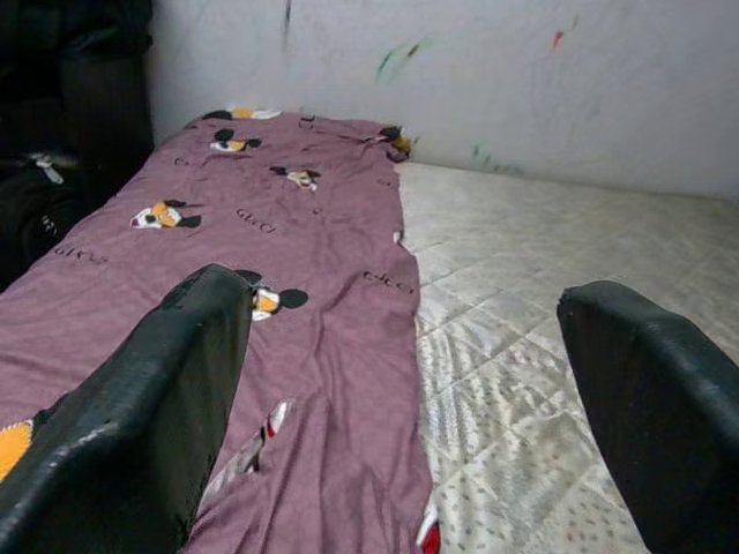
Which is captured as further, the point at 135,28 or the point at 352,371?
the point at 135,28

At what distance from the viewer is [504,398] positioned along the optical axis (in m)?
0.647

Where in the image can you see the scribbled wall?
[462, 81]

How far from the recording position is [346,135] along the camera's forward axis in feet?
4.426

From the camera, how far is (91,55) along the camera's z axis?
1.006 m

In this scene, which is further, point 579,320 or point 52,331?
point 52,331

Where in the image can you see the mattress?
(554, 290)

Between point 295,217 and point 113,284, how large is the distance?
368 millimetres

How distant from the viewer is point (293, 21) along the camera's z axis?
1273 millimetres

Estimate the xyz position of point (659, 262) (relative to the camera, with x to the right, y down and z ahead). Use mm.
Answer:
(656, -27, 1062)

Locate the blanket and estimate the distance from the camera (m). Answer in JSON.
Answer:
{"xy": [313, 300], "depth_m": 0.758}

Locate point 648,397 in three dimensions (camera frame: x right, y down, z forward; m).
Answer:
(0.043, 0.019, 0.072)

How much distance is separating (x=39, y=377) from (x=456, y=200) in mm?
961

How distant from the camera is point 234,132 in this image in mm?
1276

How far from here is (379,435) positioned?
21.02 inches

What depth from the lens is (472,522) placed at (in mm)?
494

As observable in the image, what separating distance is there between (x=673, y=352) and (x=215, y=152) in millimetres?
1246

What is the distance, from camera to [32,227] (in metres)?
1.062

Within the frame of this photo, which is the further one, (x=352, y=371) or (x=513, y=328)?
(x=513, y=328)

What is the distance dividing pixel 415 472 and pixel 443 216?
735 millimetres
